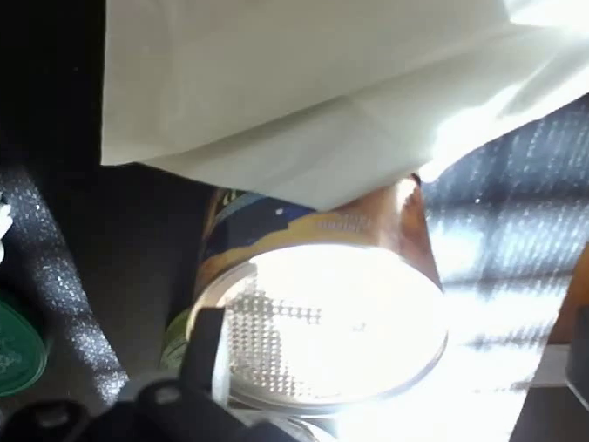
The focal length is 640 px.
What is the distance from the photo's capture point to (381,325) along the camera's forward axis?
20.4 centimetres

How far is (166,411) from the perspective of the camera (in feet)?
0.353

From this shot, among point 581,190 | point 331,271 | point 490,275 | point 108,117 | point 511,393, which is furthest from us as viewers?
point 511,393

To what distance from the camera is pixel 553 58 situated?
195 mm

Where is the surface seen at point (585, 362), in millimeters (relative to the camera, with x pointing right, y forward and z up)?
(69, 152, -34)

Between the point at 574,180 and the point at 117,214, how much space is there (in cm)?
17.7

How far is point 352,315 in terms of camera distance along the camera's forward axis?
20.2cm

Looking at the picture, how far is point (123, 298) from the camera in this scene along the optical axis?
285mm

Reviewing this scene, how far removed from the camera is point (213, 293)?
195 mm

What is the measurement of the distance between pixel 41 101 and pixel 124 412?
0.467ft

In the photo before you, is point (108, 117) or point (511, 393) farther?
point (511, 393)

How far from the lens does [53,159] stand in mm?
236

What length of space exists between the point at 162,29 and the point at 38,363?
18.5 centimetres

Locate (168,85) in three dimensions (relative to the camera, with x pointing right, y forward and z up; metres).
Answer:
(-0.041, 0.209, 0.044)

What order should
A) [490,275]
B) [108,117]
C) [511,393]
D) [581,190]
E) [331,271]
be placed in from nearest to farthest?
[331,271] → [108,117] → [581,190] → [490,275] → [511,393]

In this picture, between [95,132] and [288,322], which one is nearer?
[288,322]

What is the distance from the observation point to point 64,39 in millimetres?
207

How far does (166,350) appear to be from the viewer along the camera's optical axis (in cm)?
28.6

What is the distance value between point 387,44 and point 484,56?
2.9cm

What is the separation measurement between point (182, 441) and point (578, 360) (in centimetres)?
10.3

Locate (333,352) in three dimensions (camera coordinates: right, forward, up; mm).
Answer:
(13, 212, -44)

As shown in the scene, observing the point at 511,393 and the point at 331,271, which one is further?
the point at 511,393

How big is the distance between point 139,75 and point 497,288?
0.176 meters
